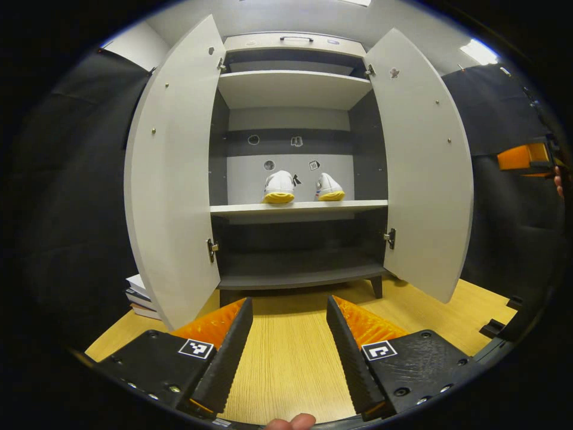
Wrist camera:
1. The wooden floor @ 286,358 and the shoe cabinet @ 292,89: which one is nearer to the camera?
wooden floor
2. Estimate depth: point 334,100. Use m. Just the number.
0.583
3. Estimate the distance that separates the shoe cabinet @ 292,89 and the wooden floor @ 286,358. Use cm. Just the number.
84.9
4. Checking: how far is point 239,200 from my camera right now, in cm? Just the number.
68.8
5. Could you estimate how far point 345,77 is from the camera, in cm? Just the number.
42.4
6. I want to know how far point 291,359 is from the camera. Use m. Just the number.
0.288
